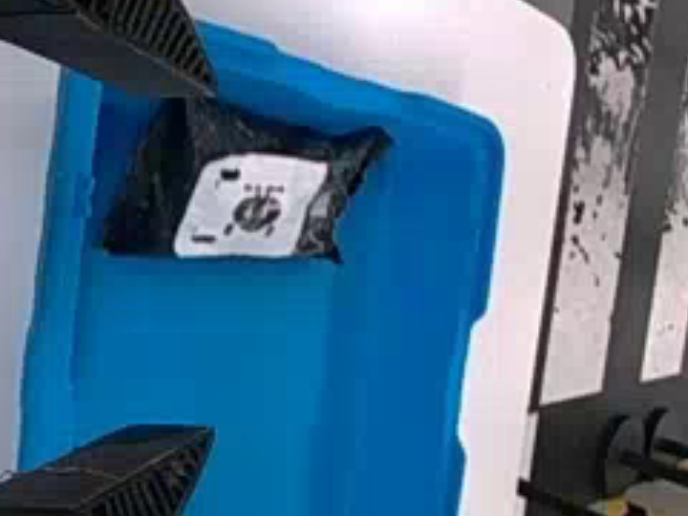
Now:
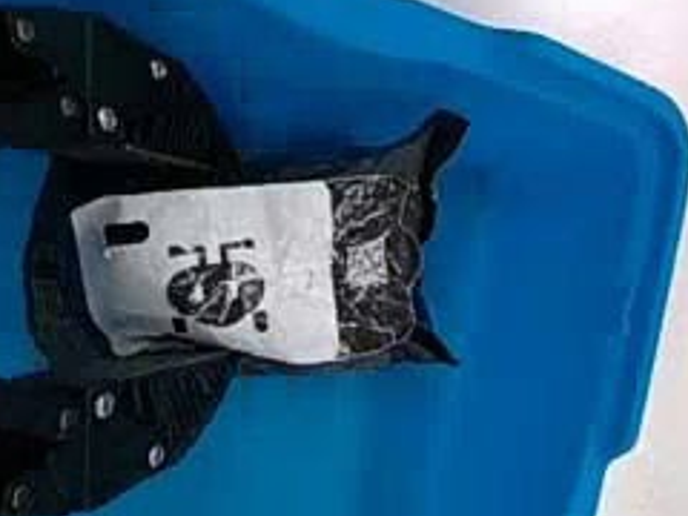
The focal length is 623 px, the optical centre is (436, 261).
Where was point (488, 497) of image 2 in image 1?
[404, 357]
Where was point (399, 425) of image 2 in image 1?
[344, 324]
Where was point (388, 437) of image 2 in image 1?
[337, 332]
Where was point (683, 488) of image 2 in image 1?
[511, 360]
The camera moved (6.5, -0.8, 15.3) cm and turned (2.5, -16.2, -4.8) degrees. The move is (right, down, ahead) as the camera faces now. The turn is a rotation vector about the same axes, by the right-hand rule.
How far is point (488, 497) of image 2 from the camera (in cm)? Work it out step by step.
Match in image 1: (404, 357)
Lens distortion: small
With the camera's turn undone = (404, 357) rotated by (-2.5, 16.2, 4.8) degrees = (574, 392)
Disparity in y = 392 − 497 = -105 px
Pixels from centre = 392 − 261 = 131 px
Depth = (focal length × move down − pixels from centre × move ahead) ÷ disparity = (623 × (-0.8) − 131 × 15.3) ÷ (-105) = (-498.4 − 2004.3) ÷ (-105) = -2502.7 ÷ (-105) = 23.8 cm
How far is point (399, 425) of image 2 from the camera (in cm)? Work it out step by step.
Match in image 1: (344, 324)
Lens distortion: small
With the camera's turn undone = (344, 324) rotated by (-2.5, 16.2, 4.8) degrees = (515, 351)
Disparity in x = 515 − 399 = 116 px
Pixels from centre = 515 − 436 = 79 px
Depth = (focal length × move right − pixels from centre × move ahead) ÷ disparity = (623 × 6.5 − 79 × 15.3) ÷ 116 = (4049.5 − 1208.7) ÷ 116 = 2840.8 ÷ 116 = 24.5 cm
